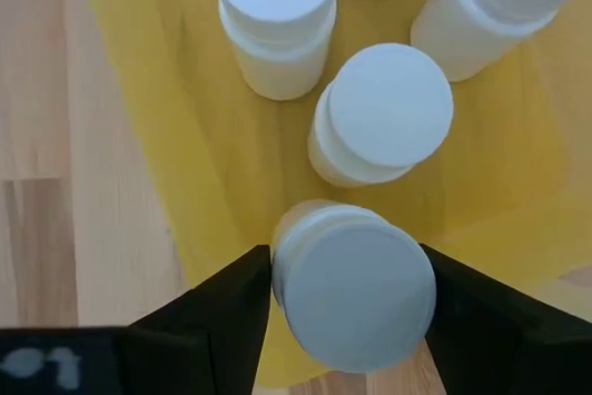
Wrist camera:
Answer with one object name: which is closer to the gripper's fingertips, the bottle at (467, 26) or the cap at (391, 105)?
cap

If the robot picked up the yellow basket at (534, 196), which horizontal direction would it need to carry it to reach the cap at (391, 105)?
left

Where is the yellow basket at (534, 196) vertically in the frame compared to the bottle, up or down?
down

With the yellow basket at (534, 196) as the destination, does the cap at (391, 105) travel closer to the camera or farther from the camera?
farther

